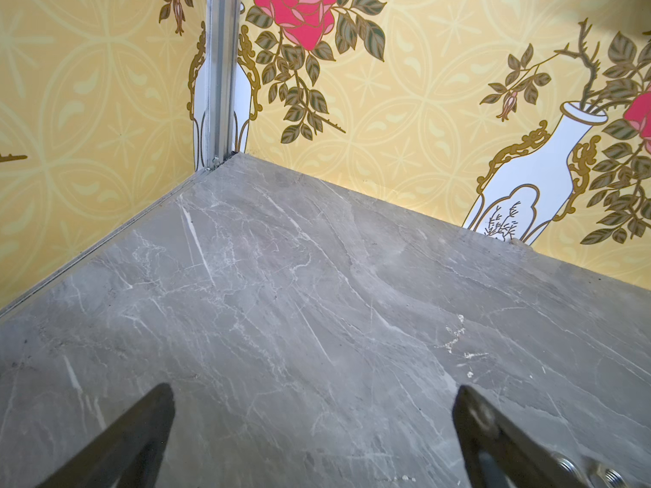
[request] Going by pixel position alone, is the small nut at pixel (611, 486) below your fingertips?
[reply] Yes.
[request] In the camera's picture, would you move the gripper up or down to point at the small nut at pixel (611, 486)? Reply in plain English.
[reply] In image space, the end effector points at the small nut at pixel (611, 486) after moving down.
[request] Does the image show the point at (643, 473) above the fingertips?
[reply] No.
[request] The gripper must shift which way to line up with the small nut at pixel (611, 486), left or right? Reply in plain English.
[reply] Relative to the end effector, the small nut at pixel (611, 486) falls on the right.
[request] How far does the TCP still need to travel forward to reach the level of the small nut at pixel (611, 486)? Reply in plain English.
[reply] The fingertips would draw even with the small nut at pixel (611, 486) after a forward move of 4.7 centimeters.
